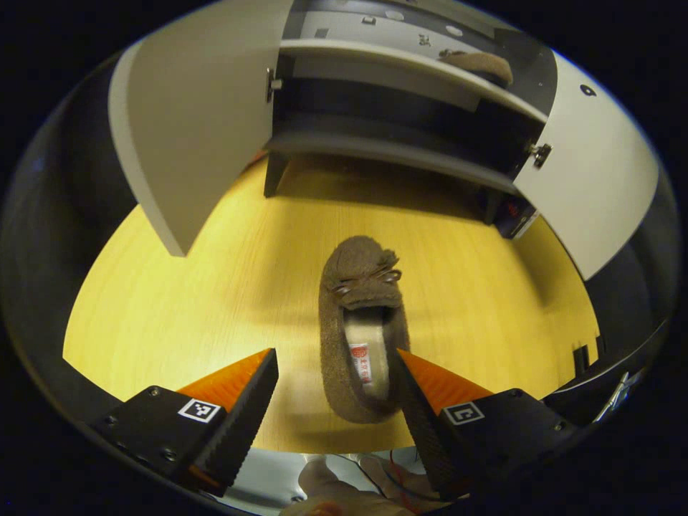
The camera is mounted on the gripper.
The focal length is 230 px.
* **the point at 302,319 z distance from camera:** 0.268 m
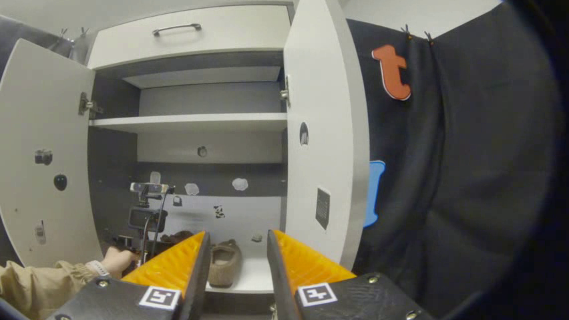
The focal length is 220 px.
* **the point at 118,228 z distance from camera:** 0.462 m
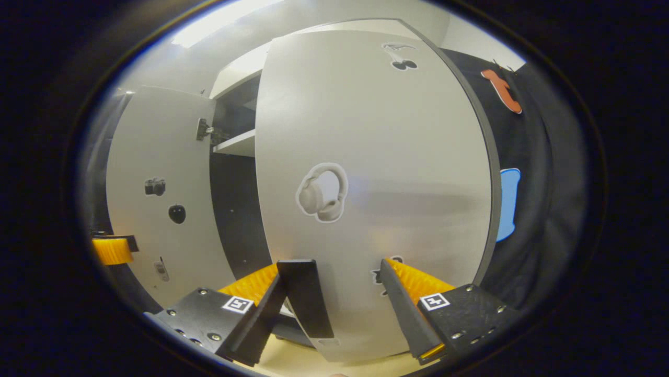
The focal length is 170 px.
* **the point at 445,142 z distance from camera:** 0.128 m
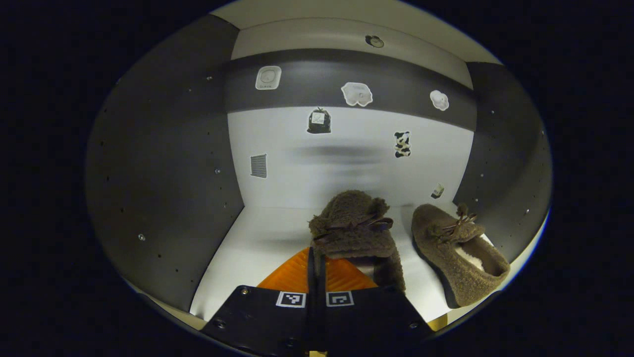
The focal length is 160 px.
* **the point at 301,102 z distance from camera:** 0.203 m
